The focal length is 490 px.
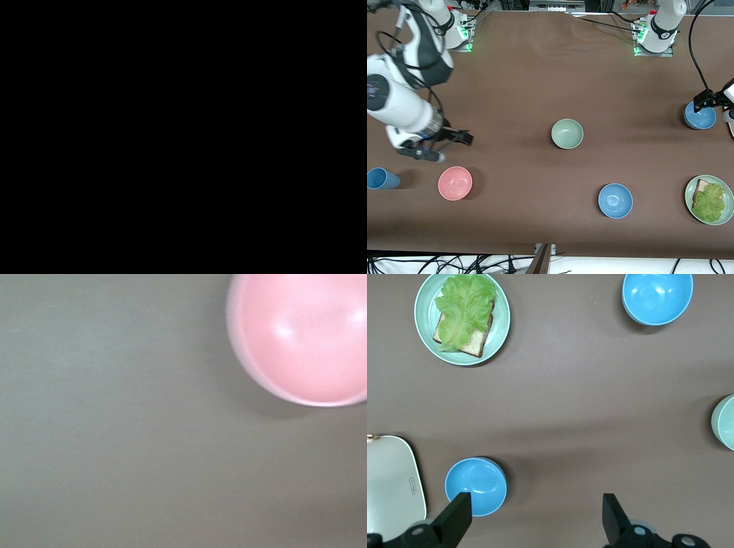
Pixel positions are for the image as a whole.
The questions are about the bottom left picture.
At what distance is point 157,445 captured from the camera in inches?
17.42

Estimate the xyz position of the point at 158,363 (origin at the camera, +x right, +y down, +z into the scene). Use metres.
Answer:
(-0.020, -0.040, 0.435)

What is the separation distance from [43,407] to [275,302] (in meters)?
0.227

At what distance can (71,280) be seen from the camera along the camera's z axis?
446 millimetres

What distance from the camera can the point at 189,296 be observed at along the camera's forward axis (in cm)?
42.4

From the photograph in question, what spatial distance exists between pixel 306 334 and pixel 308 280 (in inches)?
1.65

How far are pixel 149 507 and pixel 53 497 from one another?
0.091 metres

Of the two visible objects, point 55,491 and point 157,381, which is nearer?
point 157,381

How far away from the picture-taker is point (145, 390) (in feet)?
1.444

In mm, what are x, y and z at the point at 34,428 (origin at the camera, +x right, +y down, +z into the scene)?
(-132, 18, 467)

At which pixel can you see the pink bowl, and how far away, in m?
(325,309), 0.388 m

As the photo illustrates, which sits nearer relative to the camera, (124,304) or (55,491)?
(124,304)

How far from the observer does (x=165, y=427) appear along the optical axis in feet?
1.441

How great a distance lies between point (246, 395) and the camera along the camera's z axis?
420 millimetres

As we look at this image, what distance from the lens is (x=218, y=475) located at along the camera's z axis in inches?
17.02

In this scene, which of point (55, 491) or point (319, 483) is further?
point (55, 491)

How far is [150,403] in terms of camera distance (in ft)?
1.444

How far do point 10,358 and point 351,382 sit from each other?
0.298 m
